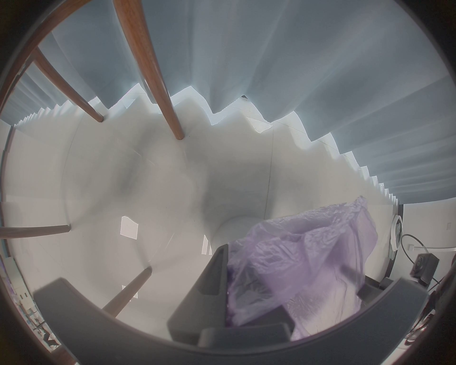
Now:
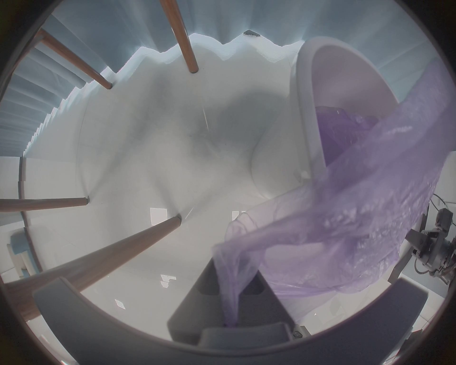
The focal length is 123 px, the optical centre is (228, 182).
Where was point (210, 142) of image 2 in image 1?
[183, 216]
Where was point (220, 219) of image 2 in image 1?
[183, 276]
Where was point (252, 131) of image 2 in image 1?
[220, 212]
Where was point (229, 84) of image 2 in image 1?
[209, 161]
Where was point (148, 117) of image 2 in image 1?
[132, 176]
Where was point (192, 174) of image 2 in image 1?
[164, 239]
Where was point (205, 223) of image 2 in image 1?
[171, 276]
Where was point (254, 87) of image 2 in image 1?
[231, 167]
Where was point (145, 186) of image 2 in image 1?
[124, 238]
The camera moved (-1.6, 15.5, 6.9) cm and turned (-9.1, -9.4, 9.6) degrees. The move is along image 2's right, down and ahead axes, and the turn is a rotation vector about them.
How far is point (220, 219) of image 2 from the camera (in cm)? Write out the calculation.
In image 1: (183, 276)
Lens distortion: too large to triangulate
Estimated depth ≈ 29.1 cm
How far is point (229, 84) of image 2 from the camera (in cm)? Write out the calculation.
In image 1: (209, 161)
Lens distortion: too large to triangulate
Estimated depth ≈ 28.4 cm
